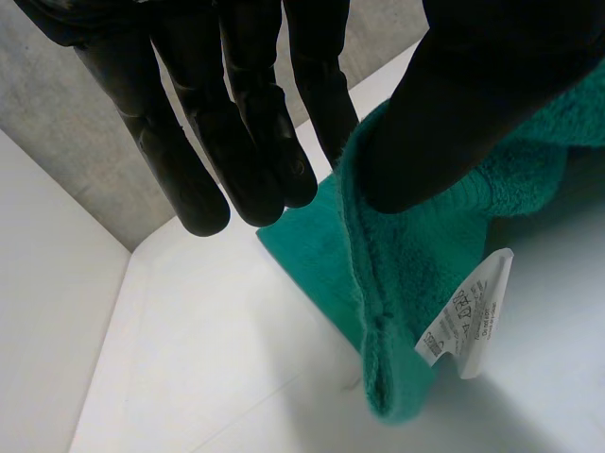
point <100, 168> distance to camera - 66 cm
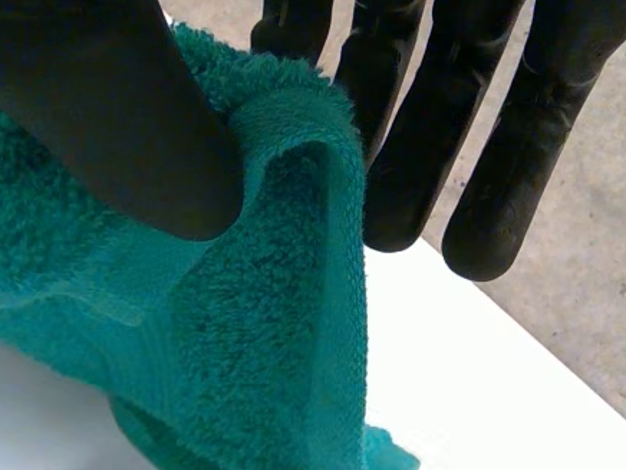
point <585, 157> distance to camera - 58 cm
